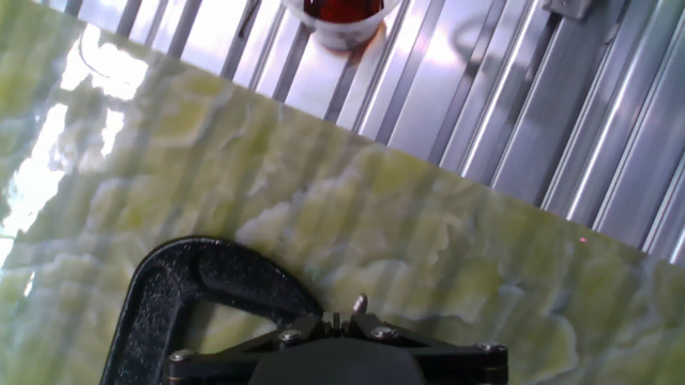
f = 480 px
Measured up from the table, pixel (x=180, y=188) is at 0.0 inches.
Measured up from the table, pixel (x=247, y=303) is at 0.7 inches.
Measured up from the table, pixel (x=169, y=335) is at 0.6 inches.
